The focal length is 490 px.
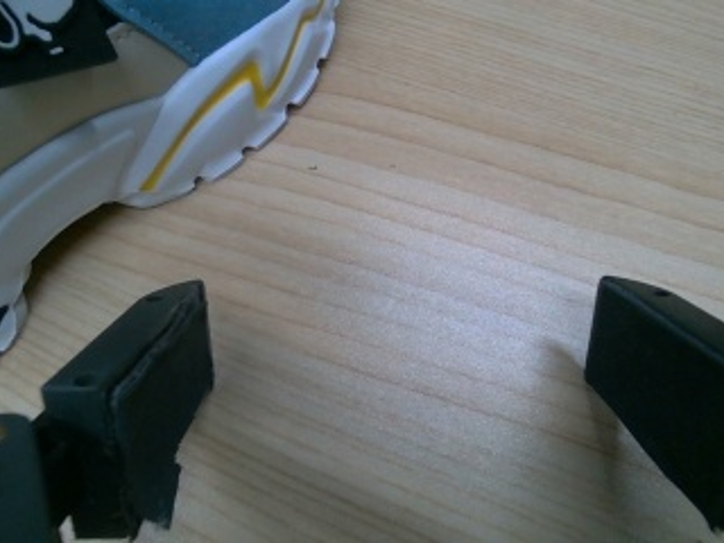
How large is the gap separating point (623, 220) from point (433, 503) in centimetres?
8.1

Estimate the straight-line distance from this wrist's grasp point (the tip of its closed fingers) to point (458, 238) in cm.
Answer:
2.2

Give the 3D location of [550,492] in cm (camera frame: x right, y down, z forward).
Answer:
(3.6, 4.2, 9.3)

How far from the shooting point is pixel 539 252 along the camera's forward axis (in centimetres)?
11.8

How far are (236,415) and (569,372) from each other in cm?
7.0

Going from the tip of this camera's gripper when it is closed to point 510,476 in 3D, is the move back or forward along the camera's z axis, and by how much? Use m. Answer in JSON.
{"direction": "back", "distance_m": 0.018}

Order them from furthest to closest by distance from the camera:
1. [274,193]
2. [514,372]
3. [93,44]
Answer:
1. [274,193]
2. [514,372]
3. [93,44]

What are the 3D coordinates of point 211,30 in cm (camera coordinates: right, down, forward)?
(-3.4, -5.4, 11.0)

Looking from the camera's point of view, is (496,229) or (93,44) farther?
(496,229)

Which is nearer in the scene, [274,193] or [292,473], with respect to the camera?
[292,473]

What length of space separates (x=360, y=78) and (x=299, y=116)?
23 mm

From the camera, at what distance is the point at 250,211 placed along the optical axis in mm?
125

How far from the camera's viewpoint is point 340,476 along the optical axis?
0.095 meters

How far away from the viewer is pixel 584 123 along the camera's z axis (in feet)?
0.449

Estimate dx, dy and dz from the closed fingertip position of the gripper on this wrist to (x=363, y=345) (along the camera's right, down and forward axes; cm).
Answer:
(-0.8, 1.0, -0.5)

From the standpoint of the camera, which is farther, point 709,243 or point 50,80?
point 709,243

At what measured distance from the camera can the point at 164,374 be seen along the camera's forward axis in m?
0.070

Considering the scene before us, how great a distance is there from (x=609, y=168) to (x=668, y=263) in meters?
0.029

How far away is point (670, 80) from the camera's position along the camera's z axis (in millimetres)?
144

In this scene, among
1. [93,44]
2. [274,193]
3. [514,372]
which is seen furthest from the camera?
[274,193]

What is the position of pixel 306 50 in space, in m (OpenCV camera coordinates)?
(-0.015, -0.061, 0.136)

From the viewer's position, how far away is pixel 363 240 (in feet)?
0.394

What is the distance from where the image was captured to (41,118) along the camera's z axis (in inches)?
3.45

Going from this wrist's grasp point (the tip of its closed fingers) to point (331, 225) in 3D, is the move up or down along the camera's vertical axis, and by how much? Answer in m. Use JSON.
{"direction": "up", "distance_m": 0.018}

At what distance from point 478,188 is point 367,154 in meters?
0.031

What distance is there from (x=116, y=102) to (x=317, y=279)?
5.6 cm

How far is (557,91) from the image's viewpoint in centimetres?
14.3
